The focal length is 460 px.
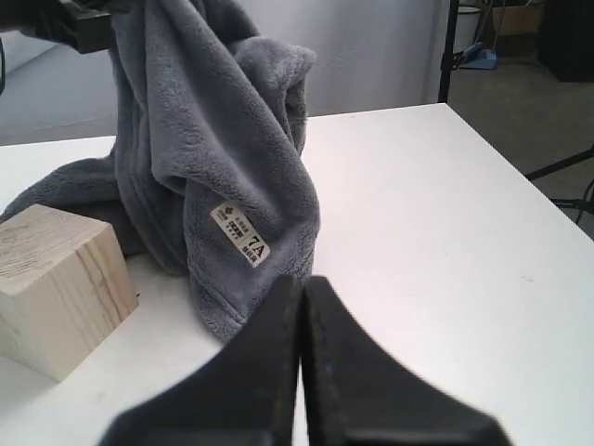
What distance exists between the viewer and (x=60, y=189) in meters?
0.364

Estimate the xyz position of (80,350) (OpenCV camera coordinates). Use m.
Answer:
(-0.147, 0.099, 0.314)

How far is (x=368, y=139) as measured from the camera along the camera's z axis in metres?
0.589

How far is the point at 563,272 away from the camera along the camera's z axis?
370 millimetres

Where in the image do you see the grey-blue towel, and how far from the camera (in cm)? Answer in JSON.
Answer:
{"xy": [210, 149], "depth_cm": 29.4}

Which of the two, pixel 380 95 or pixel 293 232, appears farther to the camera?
pixel 380 95

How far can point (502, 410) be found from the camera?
0.897ft

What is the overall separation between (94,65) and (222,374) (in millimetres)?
1126

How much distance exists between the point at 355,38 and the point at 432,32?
8.28 inches

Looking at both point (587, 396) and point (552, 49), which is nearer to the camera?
point (587, 396)

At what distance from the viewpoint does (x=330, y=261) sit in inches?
15.43

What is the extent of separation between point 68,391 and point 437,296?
0.266m

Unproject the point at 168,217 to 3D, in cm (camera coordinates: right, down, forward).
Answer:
(-9.7, 1.0, 35.0)

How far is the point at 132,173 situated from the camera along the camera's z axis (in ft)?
1.114

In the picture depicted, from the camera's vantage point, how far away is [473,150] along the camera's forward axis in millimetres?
547

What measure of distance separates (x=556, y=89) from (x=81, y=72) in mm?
2449

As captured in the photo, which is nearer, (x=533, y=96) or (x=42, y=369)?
(x=42, y=369)

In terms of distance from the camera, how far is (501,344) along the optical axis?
1.031 feet

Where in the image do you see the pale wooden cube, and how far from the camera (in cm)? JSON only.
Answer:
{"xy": [58, 285], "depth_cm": 28.7}
